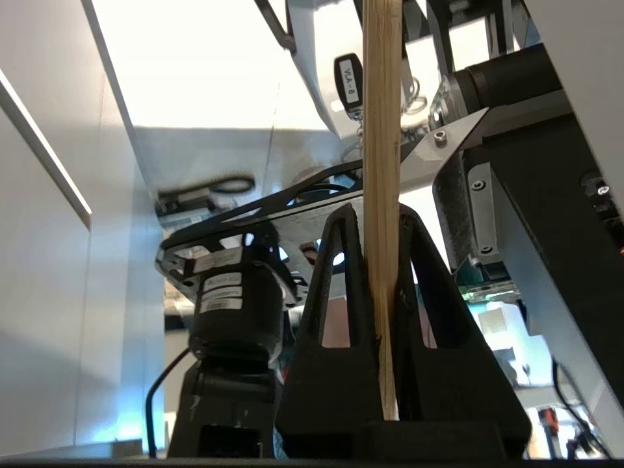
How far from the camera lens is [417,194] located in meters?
0.315

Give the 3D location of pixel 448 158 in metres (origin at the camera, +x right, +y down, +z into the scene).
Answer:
(0.104, -0.057, 0.314)

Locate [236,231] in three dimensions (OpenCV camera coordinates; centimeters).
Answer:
(-6.6, -0.2, 37.7)

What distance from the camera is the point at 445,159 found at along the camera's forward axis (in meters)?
0.315

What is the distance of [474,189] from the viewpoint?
0.321 metres

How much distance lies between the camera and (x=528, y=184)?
28.4 cm

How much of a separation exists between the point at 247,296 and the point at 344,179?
0.131 metres

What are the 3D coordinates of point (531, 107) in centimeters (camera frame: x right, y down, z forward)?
(16.7, -9.6, 31.2)

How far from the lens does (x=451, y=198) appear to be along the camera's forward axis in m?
0.327

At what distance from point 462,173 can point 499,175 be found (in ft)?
0.096

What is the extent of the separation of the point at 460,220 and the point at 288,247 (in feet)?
0.494

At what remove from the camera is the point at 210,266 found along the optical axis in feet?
1.272

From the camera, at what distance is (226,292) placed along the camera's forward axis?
0.368 metres

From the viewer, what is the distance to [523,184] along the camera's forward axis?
286 millimetres

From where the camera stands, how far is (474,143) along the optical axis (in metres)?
0.315
